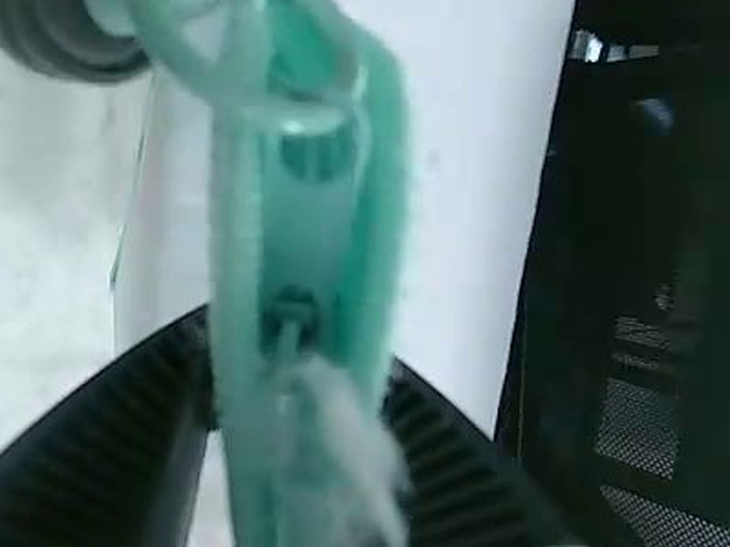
more distant of the spot at [661, 407] / the teal pouch at [300, 207]: the spot at [661, 407]
farthest of the spot at [553, 21] and the spot at [244, 330]: the spot at [553, 21]
the spot at [650, 364] depth estimate: 62.5 cm
